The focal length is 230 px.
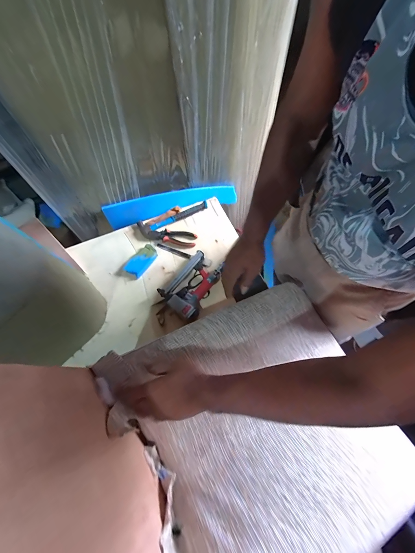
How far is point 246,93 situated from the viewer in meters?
0.669

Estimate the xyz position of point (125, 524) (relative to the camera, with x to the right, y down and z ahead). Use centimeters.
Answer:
(-12.4, 37.4, 35.3)

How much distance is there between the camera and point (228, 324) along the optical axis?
52.7 cm

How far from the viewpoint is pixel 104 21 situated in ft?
1.552

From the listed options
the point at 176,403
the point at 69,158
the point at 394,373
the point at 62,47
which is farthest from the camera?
the point at 69,158

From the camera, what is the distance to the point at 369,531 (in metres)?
0.395

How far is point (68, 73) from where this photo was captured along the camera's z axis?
52.1cm

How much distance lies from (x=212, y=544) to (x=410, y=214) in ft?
1.932

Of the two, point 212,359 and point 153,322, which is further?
point 153,322

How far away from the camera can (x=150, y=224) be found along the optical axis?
85.8 centimetres

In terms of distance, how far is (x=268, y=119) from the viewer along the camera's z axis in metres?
0.777

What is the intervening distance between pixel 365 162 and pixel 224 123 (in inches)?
23.80

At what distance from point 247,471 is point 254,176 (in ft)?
3.033

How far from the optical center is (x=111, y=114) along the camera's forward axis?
2.064 ft

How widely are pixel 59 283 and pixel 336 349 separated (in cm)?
71.4

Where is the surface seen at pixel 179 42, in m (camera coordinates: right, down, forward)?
(-0.063, -0.521, 0.523)

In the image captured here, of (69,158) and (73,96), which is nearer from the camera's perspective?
(73,96)

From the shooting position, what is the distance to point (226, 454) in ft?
1.660

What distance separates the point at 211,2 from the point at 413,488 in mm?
1041

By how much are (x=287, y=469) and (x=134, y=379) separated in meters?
0.352

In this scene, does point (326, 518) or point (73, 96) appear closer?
point (326, 518)

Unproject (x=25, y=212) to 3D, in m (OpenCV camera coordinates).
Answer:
(-0.896, -0.313, 1.156)

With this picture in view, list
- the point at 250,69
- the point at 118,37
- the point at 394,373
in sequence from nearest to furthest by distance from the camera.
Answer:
the point at 394,373 → the point at 118,37 → the point at 250,69
